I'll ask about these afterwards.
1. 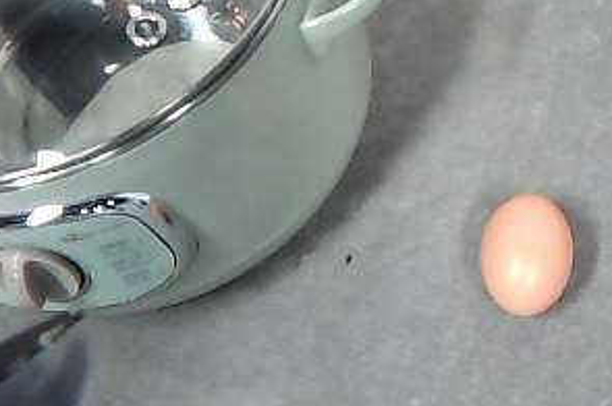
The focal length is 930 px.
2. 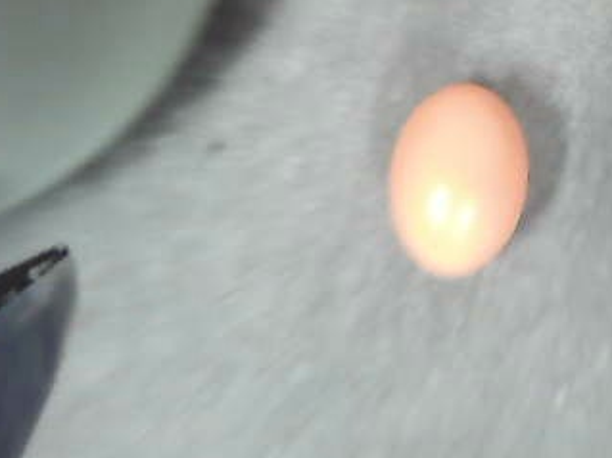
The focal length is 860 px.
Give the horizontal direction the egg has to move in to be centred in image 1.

left

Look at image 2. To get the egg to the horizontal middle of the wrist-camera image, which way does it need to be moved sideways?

left

